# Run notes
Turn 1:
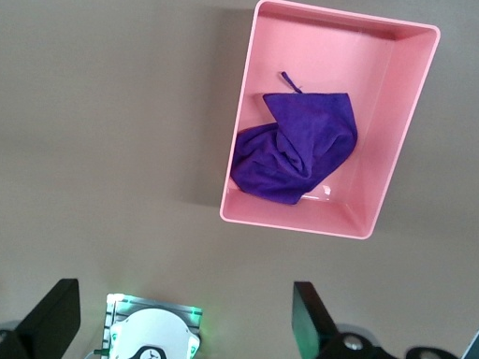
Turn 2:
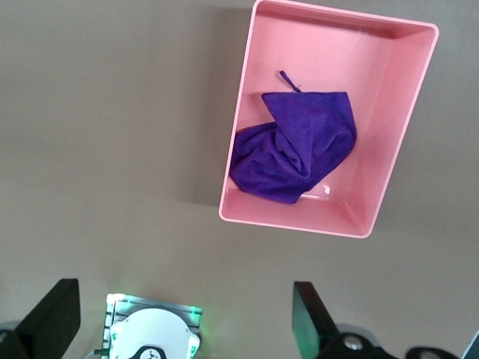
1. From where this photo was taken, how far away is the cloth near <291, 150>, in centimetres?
55.8
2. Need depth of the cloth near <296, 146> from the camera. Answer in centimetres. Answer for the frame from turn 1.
55.2
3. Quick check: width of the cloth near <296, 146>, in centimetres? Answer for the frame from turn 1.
19.0
